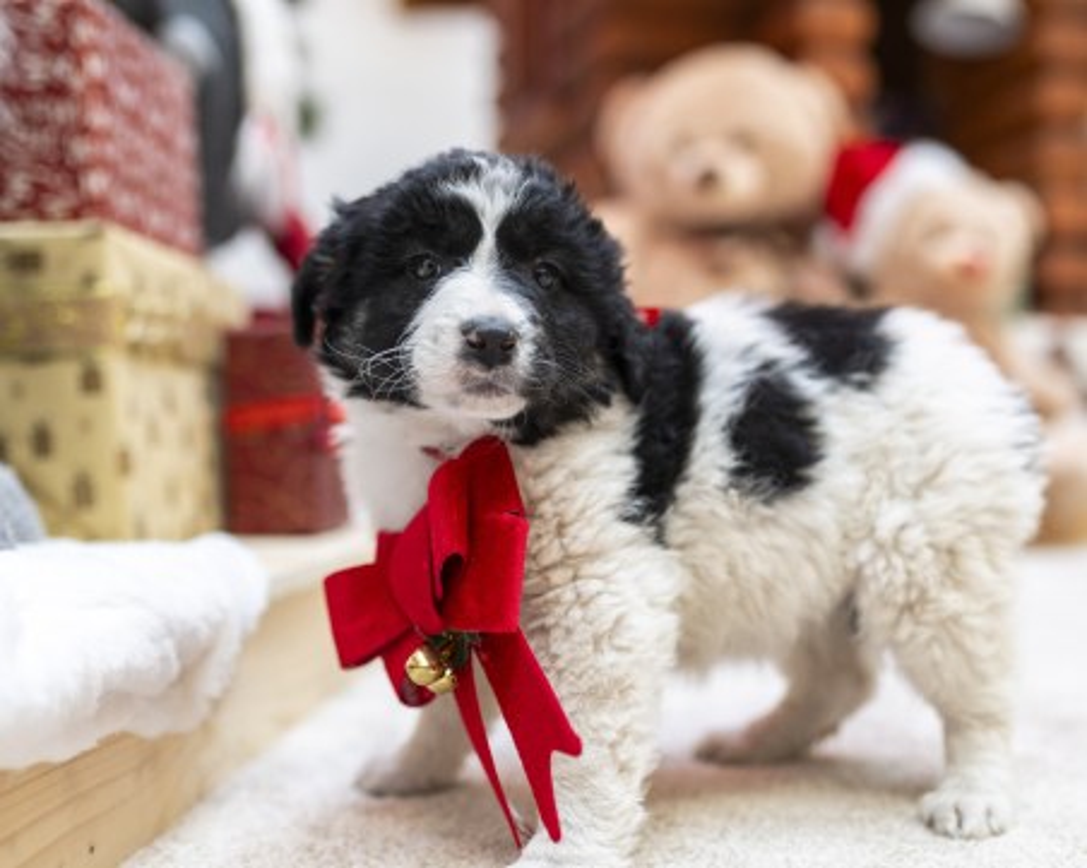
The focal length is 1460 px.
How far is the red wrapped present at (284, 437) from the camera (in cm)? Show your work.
Edge pixels: (276, 311), (286, 534)
Physical span ≈ 15.4 cm
Apparent span = √((286 − 276)² + (534 − 311)²) = 223 px
Distance = focal length × physical span / apparent span = 1460 × 15.4 / 223 = 100.8 cm
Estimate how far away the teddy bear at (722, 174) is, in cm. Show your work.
Edge pixels: (722, 44), (722, 292)
Physical span ≈ 23.2 cm
Apparent span = 292 − 44 = 248 px
Distance = focal length × physical span / apparent span = 1460 × 23.2 / 248 = 136.6 cm
